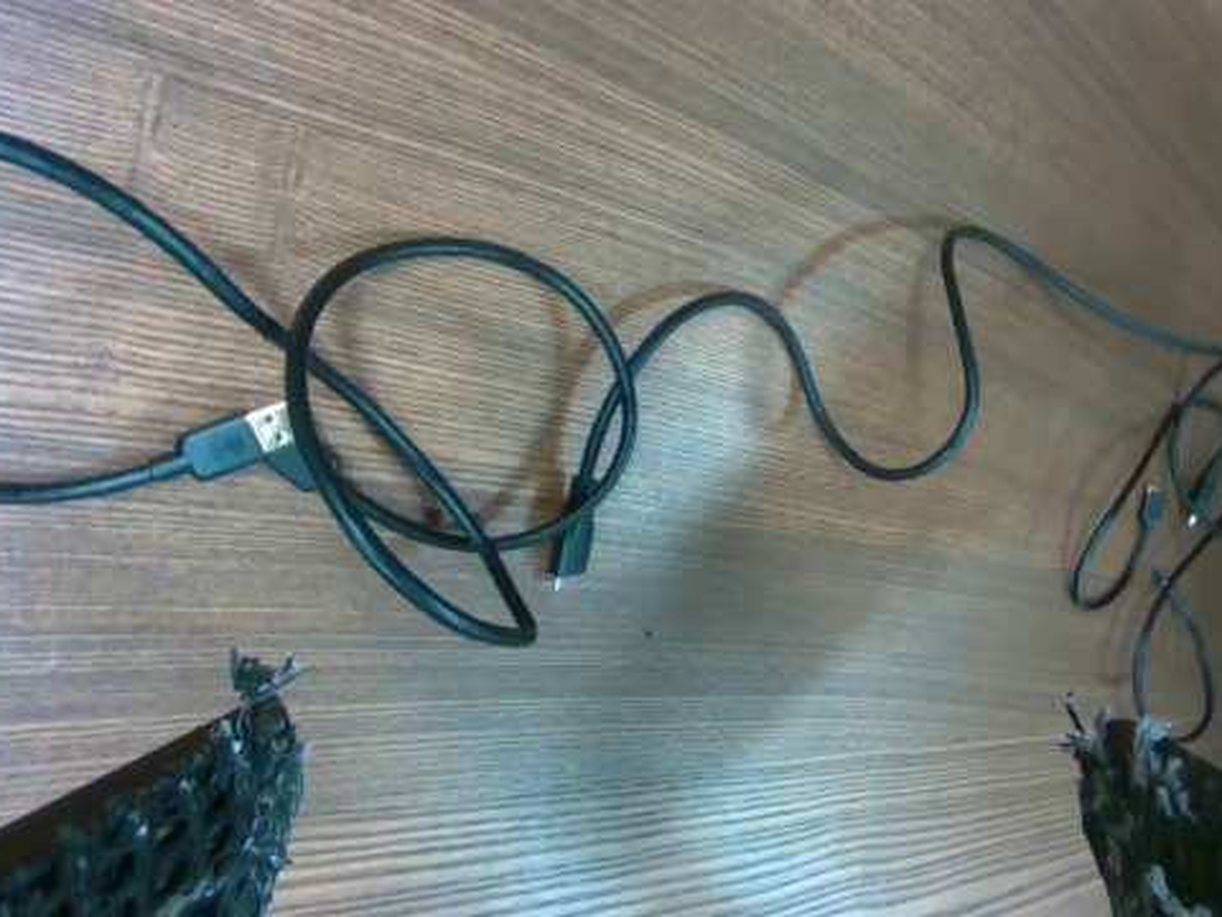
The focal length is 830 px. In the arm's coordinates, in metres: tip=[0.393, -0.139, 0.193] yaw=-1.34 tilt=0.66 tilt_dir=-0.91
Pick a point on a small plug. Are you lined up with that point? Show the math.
Small plug: pixel (568, 548)
Where the gripper would land, going straight down: (344, 476)
Error right in the image: about 0.083 m
Error up in the image: about -0.043 m
Image right, in the arm's axes = (cos(yaw), sin(yaw)) = (cos(-1.34), sin(-1.34)) = (0.229, -0.973)
Image up, in the arm's axes = (-sin(yaw), cos(yaw)) = (0.973, 0.229)
Move = error right * image right + error up * image up = 0.083 * (0.229, -0.973) + (-0.043) * (0.973, 0.229) = (-0.023, -0.091) m
New position = tip + move = (0.393, -0.139) + (-0.023, -0.091) = (0.370, -0.230) m
Length of the move = sqrt((-0.023)^2 + (-0.091)^2) = 0.094 m
Lined up (within 0.02 m)? 0.094 >= 0.02, so no
